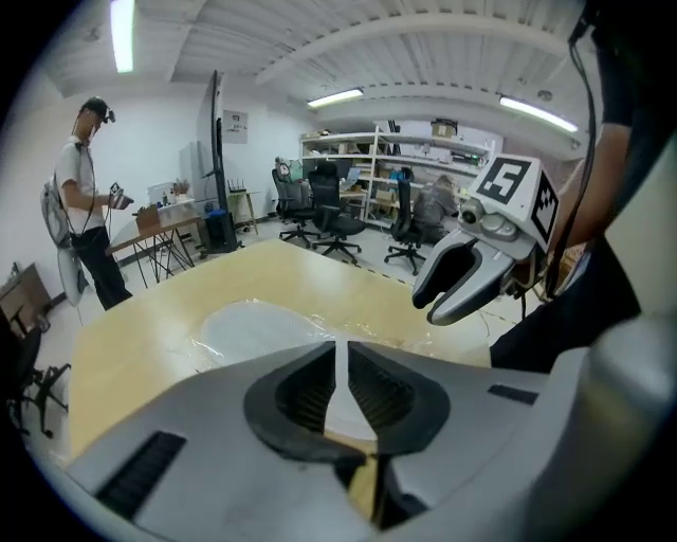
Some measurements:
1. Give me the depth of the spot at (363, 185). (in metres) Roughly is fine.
3.2
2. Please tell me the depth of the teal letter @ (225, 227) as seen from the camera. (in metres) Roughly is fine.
Not in view
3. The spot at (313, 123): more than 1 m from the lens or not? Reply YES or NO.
YES
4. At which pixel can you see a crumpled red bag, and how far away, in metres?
Not in frame
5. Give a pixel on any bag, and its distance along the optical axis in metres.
(259, 323), 0.2 m
